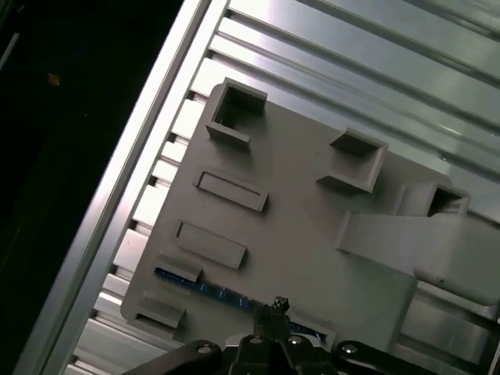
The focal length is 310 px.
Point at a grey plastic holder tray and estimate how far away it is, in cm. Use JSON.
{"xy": [269, 183], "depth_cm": 25.2}
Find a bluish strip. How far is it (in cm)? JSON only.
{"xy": [216, 292], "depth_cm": 23.1}
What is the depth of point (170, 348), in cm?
24.9
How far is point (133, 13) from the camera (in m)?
1.066
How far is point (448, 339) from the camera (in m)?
0.258
